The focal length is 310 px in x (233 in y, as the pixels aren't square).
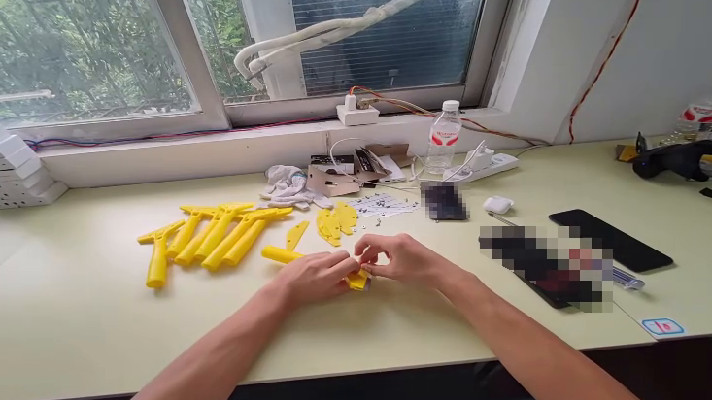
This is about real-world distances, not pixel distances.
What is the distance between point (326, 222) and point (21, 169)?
730mm

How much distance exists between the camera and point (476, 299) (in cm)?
41.0

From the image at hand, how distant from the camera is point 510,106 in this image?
80.0cm

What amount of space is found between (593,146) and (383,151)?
1.918 feet

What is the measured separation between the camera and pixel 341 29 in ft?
2.356

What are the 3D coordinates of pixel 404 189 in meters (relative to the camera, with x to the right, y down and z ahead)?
(0.105, -0.033, 0.721)

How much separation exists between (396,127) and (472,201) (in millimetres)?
304

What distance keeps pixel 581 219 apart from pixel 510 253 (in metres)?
0.202

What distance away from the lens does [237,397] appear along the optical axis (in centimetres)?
110.6

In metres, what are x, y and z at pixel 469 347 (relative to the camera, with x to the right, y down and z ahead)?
(0.132, 0.232, 0.410)

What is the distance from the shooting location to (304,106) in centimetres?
79.4

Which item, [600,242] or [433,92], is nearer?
[600,242]

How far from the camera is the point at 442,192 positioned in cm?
78.9

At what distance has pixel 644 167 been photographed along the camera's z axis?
2.455 feet

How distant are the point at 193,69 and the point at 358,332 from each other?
74.0 cm

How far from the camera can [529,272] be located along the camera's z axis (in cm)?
51.3

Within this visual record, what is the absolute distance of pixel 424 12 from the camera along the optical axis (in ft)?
2.268

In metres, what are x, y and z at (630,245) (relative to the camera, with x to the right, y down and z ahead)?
(0.447, 0.095, 0.581)

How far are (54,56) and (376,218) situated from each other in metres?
1.619
